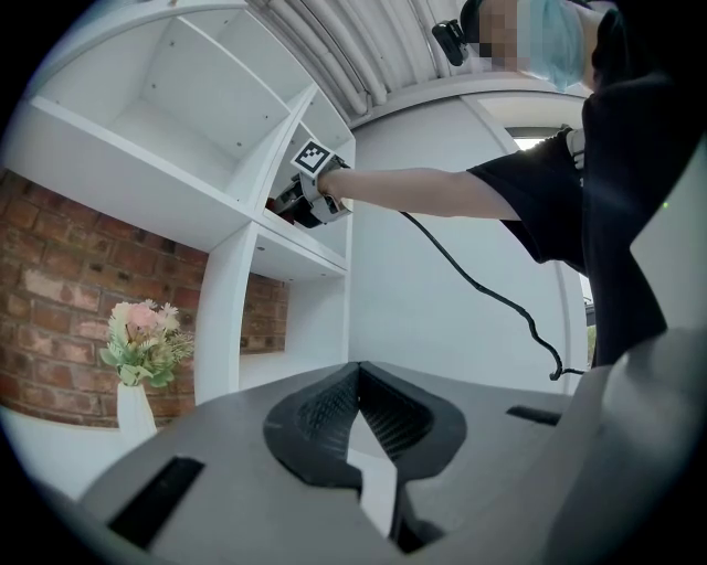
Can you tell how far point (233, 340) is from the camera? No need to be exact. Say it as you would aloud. eighteen centimetres
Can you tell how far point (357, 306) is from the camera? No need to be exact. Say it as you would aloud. eighty-one centimetres
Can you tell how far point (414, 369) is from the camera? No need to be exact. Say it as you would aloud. sixty-one centimetres
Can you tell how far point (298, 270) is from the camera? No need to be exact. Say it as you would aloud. forty-two centimetres
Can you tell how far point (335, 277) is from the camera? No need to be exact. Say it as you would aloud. forty-six centimetres
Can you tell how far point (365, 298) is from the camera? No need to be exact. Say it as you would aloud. eighty centimetres
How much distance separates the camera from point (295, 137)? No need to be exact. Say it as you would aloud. thirty-six centimetres
